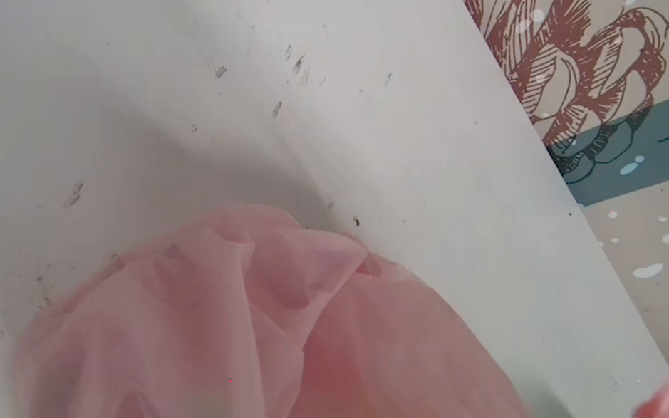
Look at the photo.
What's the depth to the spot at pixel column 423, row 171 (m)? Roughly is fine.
0.39
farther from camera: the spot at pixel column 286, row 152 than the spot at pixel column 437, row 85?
No.
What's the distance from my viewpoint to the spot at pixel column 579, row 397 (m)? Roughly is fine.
0.50
